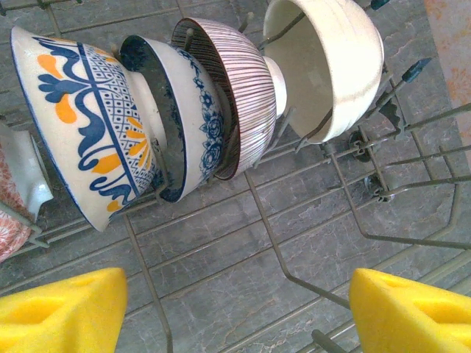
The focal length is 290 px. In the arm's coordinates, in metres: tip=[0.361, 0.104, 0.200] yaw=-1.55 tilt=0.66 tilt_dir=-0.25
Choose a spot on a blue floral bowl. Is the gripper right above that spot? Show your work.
Blue floral bowl: at (182, 86)
Going straight down, the gripper lands at: (200, 245)
Error right in the image ≈ -0.020 m
Error up in the image ≈ 0.093 m
Image right, in the arm's axes = (cos(yaw), sin(yaw)) = (cos(-1.55), sin(-1.55)) = (0.021, -1.000)
Image up, in the arm's axes = (-sin(yaw), cos(yaw)) = (1.000, 0.021)
Move = error right * image right + error up * image up = -0.020 * (0.021, -1.000) + 0.093 * (1.000, 0.021) = (0.093, 0.022) m
New position = tip + move = (0.361, 0.104) + (0.093, 0.022) = (0.454, 0.126) m
Distance to move = sqrt(0.093^2 + 0.022^2) = 0.096 m
Lined up (within 0.02 m)? 0.096 >= 0.02, so no
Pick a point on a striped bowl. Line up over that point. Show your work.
Striped bowl: at (232, 62)
Going straight down, the gripper lands at: (200, 245)
Error right in the image ≈ 0.006 m
Error up in the image ≈ 0.107 m
Image right, in the arm's axes = (cos(yaw), sin(yaw)) = (cos(-1.55), sin(-1.55)) = (0.021, -1.000)
Image up, in the arm's axes = (-sin(yaw), cos(yaw)) = (1.000, 0.021)
Move = error right * image right + error up * image up = 0.006 * (0.021, -1.000) + 0.107 * (1.000, 0.021) = (0.107, -0.004) m
New position = tip + move = (0.361, 0.104) + (0.107, -0.004) = (0.468, 0.100) m
Distance to move = sqrt(0.107^2 + (-0.004)^2) = 0.107 m
Lined up before moving (within 0.02 m)? 0.107 >= 0.02, so no
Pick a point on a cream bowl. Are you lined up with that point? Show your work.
Cream bowl: at (329, 56)
Going straight down, the gripper lands at: (200, 245)
Error right in the image ≈ 0.063 m
Error up in the image ≈ 0.116 m
Image right, in the arm's axes = (cos(yaw), sin(yaw)) = (cos(-1.55), sin(-1.55)) = (0.021, -1.000)
Image up, in the arm's axes = (-sin(yaw), cos(yaw)) = (1.000, 0.021)
Move = error right * image right + error up * image up = 0.063 * (0.021, -1.000) + 0.116 * (1.000, 0.021) = (0.117, -0.061) m
New position = tip + move = (0.361, 0.104) + (0.117, -0.061) = (0.478, 0.043) m
Distance to move = sqrt(0.117^2 + (-0.061)^2) = 0.132 m
Lined up (within 0.02 m)? 0.132 >= 0.02, so no
